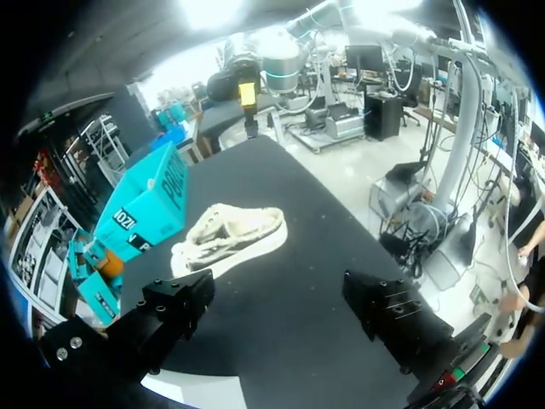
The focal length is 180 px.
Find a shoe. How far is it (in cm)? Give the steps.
Pixel: (226, 229)
Opposite edges: (210, 207), (237, 264)
Apparent span = √((237 − 210)² + (264 − 207)²) = 63 px
True span ≈ 12.4 cm
Distance = focal length × true span / apparent span = 180 × 12.4 / 63 = 35.4 cm
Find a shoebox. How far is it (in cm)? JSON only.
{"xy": [145, 210], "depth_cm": 37.0}
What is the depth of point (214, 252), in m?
0.29
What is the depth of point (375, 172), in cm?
149.0
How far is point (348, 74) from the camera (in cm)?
174.8
